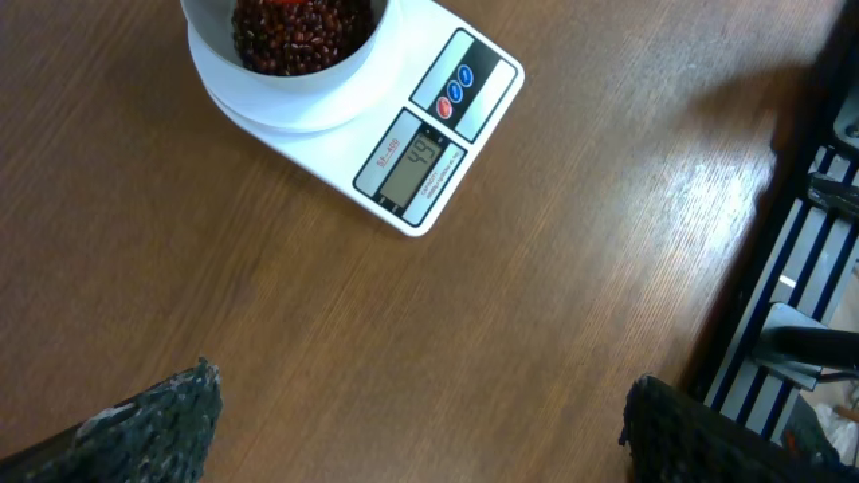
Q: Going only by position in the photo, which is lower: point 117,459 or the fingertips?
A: point 117,459
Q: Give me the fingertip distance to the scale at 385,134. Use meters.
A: 0.238 m
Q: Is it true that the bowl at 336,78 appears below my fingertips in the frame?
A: no
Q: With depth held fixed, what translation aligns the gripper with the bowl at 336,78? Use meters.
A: left: 0.057 m / up: 0.045 m
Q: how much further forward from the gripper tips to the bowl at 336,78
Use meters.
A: 0.209 m
